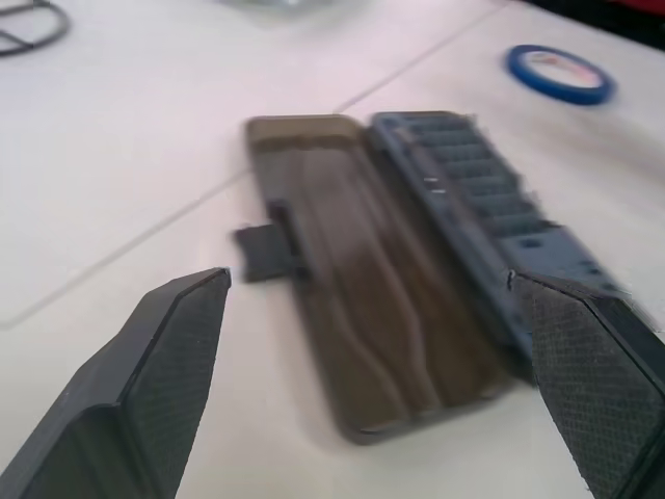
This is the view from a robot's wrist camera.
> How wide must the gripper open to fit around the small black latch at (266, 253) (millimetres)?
Roughly 22 millimetres.
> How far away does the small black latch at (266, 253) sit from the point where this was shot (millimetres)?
Maybe 204 millimetres.
